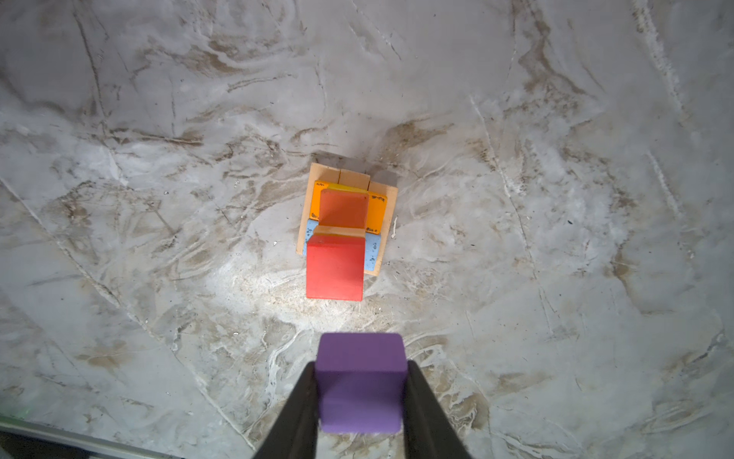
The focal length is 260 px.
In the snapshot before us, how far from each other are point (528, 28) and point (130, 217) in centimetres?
36.7

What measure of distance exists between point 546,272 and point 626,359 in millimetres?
130

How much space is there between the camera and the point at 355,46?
20.3 cm

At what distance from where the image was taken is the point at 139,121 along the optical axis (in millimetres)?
212

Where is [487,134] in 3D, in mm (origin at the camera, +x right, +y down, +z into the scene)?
(101, -74, 218)

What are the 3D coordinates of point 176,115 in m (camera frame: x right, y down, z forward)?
(-0.159, -0.089, 0.212)

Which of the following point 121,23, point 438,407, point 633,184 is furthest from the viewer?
point 633,184

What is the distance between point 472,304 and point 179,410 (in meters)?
0.329

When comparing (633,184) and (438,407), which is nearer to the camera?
(438,407)

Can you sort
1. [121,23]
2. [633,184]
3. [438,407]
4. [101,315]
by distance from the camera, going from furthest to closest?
[101,315]
[633,184]
[121,23]
[438,407]

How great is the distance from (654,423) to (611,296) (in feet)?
0.531

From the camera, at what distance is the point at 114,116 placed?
8.32 inches

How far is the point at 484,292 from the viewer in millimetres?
250

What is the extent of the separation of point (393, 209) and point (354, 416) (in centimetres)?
15.3

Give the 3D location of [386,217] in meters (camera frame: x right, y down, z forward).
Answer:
(0.016, -0.009, 0.217)

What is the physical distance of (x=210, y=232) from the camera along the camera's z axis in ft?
0.769

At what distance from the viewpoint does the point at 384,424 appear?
8.7 centimetres

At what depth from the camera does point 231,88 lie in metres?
0.208

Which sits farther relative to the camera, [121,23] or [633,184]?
[633,184]

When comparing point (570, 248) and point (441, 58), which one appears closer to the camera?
point (441, 58)

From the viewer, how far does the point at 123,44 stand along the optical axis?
20.0cm

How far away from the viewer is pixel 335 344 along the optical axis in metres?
0.090

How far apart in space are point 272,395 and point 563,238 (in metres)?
0.323
